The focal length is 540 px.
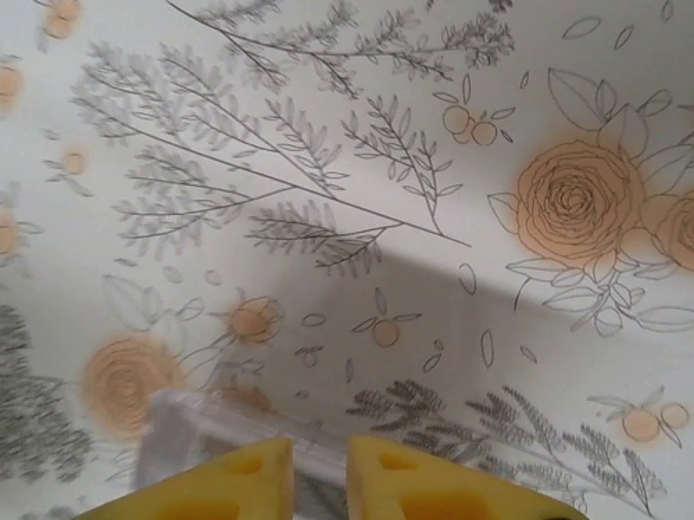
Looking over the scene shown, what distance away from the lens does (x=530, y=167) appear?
7.28 inches

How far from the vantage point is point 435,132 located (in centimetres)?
18.7

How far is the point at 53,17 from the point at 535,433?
231mm

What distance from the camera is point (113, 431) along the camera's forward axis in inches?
7.92

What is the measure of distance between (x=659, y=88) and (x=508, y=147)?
51 millimetres

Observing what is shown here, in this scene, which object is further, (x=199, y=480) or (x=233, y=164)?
(x=233, y=164)

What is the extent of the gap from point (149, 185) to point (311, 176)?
0.199 feet

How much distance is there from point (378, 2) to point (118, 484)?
7.93 inches

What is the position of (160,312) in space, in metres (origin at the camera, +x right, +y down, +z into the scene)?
(-0.069, 0.020, 0.197)

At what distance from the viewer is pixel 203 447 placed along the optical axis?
19.5 centimetres

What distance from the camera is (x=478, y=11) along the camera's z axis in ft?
0.60

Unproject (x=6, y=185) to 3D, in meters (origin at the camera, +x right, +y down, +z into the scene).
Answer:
(-0.132, -0.029, 0.200)

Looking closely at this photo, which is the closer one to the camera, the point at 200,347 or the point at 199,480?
the point at 199,480

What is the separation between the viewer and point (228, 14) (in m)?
0.19

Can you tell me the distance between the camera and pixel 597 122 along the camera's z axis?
18.3 cm

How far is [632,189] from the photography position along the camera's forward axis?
7.20 inches

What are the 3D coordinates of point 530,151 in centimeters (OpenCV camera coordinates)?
(6.1, -3.6, 18.5)

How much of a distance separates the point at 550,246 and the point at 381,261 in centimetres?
5.7

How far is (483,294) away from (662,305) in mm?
58

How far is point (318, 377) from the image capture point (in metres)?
0.19
